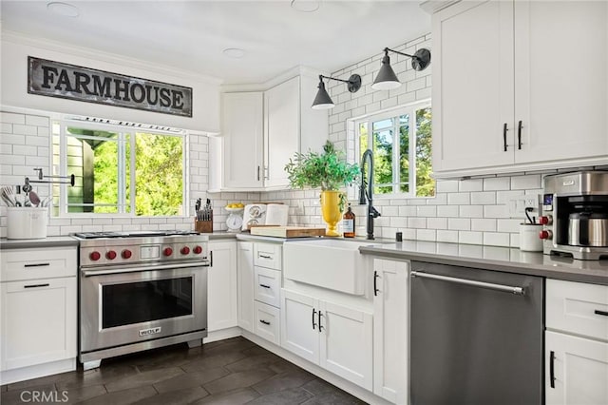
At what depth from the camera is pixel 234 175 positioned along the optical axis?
12.6 ft

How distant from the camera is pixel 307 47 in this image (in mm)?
3047

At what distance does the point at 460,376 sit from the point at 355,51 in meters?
2.40

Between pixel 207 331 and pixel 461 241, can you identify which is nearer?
pixel 461 241

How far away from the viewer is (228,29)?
2756 mm

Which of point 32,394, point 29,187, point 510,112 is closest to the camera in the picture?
point 510,112

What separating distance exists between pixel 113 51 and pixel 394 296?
2.78 meters

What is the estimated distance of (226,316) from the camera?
3.46 m

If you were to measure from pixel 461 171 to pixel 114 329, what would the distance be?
8.52ft

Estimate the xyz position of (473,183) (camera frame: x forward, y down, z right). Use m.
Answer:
(2.52, -0.12, 1.07)

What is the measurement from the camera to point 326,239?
121 inches

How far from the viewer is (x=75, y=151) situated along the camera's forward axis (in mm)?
3439

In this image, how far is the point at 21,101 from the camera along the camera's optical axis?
2.83m

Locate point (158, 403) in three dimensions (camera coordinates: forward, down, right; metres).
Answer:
(2.32, 1.17, -0.85)

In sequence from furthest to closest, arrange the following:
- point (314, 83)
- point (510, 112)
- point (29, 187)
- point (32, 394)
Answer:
point (314, 83) → point (29, 187) → point (32, 394) → point (510, 112)

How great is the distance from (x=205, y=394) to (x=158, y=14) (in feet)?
7.82

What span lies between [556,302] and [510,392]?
1.42 ft

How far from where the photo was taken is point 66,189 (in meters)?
3.36

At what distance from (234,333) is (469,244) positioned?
85.1 inches

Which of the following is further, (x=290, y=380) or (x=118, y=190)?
(x=118, y=190)

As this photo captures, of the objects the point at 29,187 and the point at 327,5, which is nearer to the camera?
the point at 327,5

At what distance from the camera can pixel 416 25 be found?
2.68 meters

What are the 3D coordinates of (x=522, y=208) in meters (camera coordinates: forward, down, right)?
(2.27, 0.04, 1.24)
